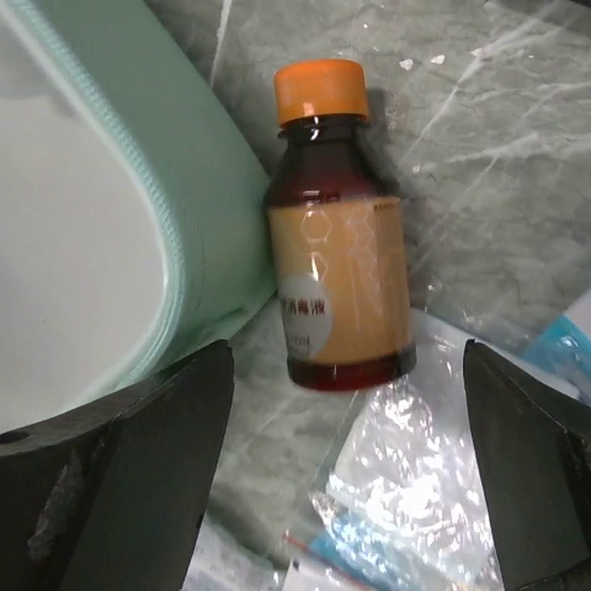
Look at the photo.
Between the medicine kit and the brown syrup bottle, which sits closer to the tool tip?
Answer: The brown syrup bottle.
